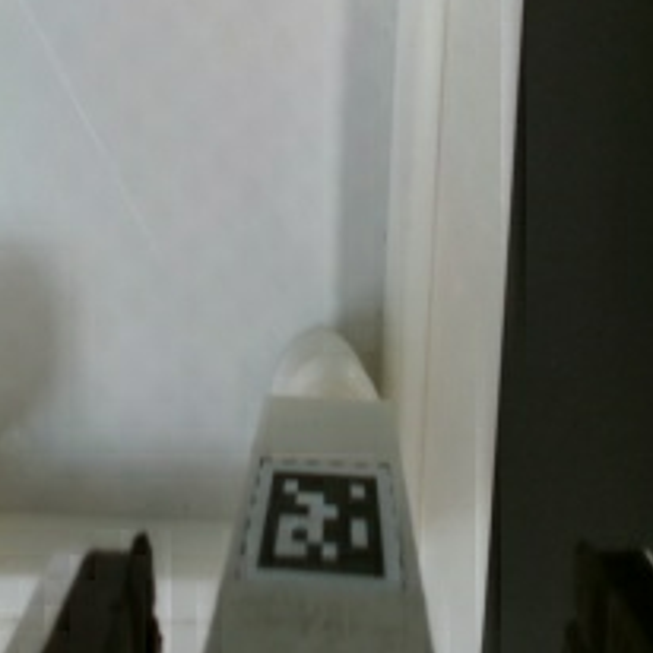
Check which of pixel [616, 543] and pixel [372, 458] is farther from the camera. pixel [616, 543]
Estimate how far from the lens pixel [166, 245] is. about 14.8 cm
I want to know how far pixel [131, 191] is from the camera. about 14.6 cm
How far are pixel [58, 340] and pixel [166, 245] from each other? about 3.4 cm
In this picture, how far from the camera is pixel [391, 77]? about 15.2 cm
